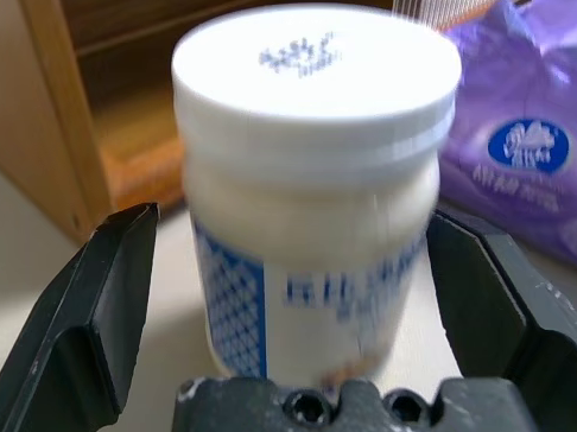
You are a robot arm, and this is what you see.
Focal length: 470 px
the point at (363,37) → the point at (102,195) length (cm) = 10
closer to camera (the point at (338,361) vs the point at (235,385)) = point at (235,385)
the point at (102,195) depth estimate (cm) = 15
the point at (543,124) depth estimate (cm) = 16
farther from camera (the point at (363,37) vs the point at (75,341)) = point at (363,37)
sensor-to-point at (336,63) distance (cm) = 8
